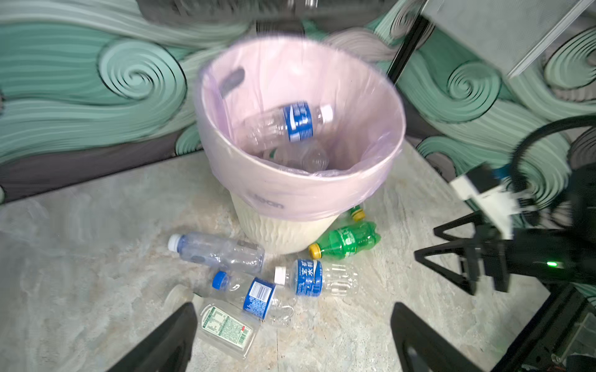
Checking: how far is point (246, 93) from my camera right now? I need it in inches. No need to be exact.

About 14 in

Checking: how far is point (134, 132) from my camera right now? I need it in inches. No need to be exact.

About 19 in

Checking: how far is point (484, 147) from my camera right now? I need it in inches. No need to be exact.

About 23 in

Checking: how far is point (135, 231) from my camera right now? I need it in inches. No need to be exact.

About 17 in

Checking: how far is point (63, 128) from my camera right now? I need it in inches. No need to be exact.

About 16 in

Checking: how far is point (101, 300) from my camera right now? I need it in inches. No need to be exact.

About 15 in

